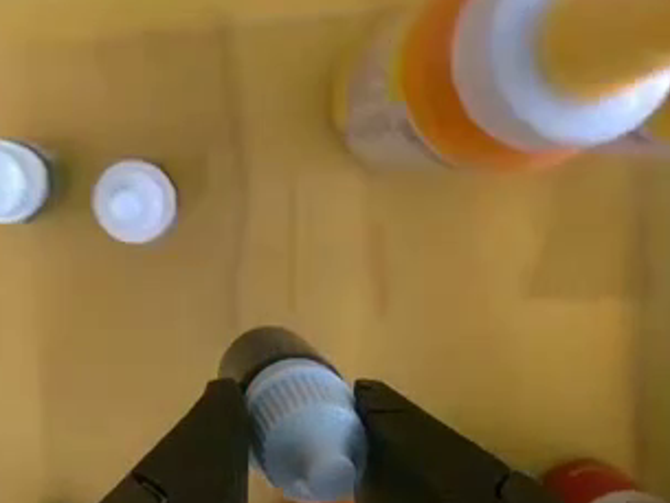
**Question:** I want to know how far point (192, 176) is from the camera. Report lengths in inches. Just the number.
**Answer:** 7.3

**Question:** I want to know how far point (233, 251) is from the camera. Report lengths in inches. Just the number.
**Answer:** 7.5

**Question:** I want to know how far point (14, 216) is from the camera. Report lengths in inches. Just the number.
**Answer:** 5.6

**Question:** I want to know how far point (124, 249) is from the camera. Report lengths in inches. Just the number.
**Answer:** 7.3

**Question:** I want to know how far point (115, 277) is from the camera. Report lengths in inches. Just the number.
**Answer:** 7.3

